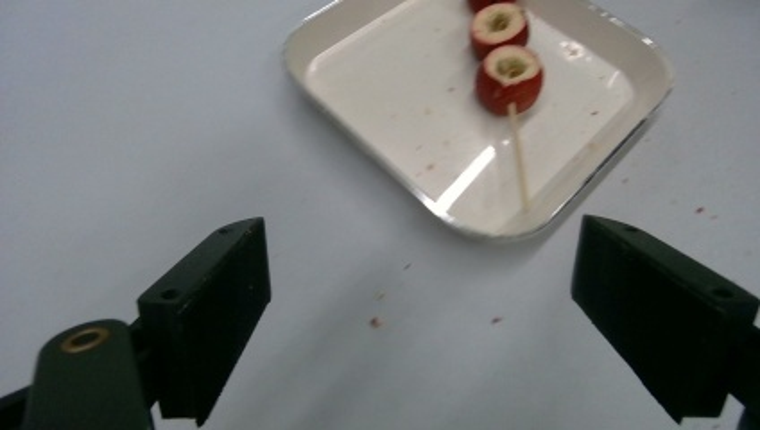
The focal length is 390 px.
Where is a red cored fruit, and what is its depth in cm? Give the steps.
Pixel: (509, 72)
Edge pixels: (475, 80), (542, 80)
Size in pixels = 542 - 475 = 67 px
Physical size ≈ 3.0 cm
Distance from the camera = focal length × physical size / size in pixels = 390 × 3.0 / 67 = 17.5 cm
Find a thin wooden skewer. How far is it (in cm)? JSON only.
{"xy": [513, 108], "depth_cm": 18.2}
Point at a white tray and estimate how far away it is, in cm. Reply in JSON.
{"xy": [380, 61], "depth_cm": 20.4}
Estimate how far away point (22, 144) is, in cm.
17.8
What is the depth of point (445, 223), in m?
0.153
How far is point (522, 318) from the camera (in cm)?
15.2
